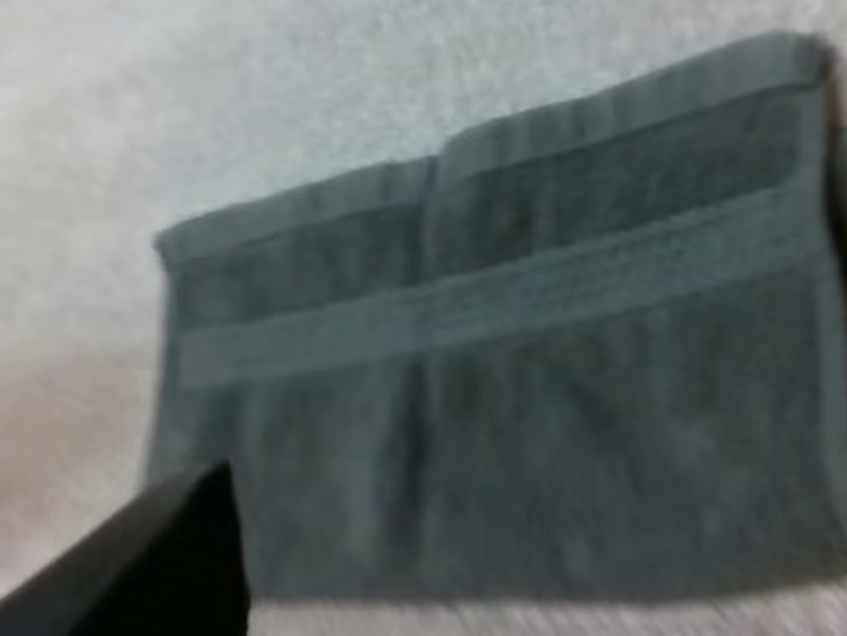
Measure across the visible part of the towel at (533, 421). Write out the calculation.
True size ≈ 16.7 cm
Edges: (497, 120), (555, 599)
Size in the image = √((555 - 497)² + (599 - 120)²) = 482 px
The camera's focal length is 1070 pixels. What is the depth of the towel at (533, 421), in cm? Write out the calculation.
Distance from the camera = focal length · true size / size in the image = 1070 · 16.7 / 482 = 37.1 cm
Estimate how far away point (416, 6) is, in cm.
42.1
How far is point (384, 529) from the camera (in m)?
0.399
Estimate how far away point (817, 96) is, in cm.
32.0
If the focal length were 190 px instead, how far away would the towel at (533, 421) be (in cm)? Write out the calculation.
Distance from the camera = focal length · true size / size in the image = 190 · 16.7 / 482 = 6.6 cm
